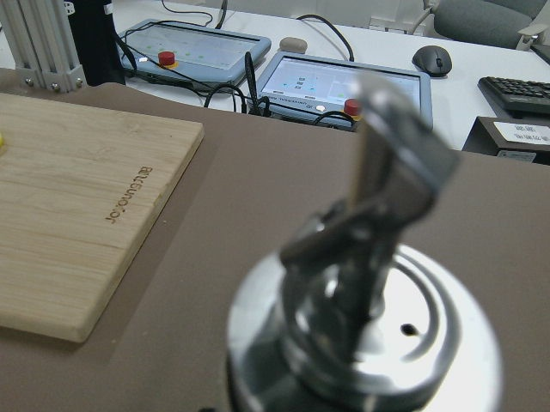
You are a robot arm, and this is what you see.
What is the distance between the camera and the point at (29, 318)?
A: 23.5 centimetres B: 3.9 centimetres C: 7.1 centimetres D: 12.9 centimetres
A: 23.5 centimetres
Between the point at (197, 379) and the point at (459, 349), what's the distance?
A: 14.5 centimetres B: 25.2 centimetres C: 8.3 centimetres
A: 14.5 centimetres
Which one is more distant from the lens: the point at (495, 59) or the point at (522, 166)?
A: the point at (522, 166) B: the point at (495, 59)
B: the point at (495, 59)
Depth check: is the point at (197, 379) in front of the point at (151, 138) from the camera's point of view?
A: Yes B: No
A: Yes
The point at (459, 349) or the point at (3, 199), farther from camera?
A: the point at (459, 349) B: the point at (3, 199)
B: the point at (3, 199)
